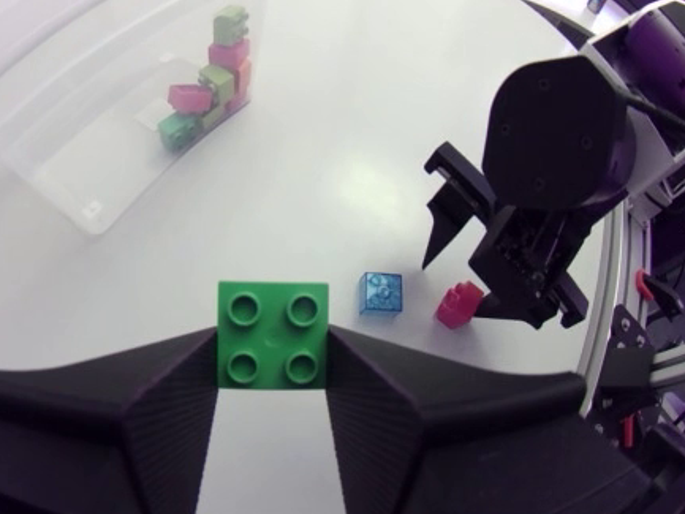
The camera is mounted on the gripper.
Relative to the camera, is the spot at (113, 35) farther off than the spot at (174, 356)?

Yes.

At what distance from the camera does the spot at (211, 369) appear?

From where the picture was taken, the spot at (211, 369) is about 8.7 cm away.

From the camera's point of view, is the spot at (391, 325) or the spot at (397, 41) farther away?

Between the spot at (397, 41) and the spot at (391, 325), the greater distance from the camera belongs to the spot at (397, 41).

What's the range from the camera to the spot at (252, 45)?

Judging by eye, the spot at (252, 45) is 28.6 cm from the camera.

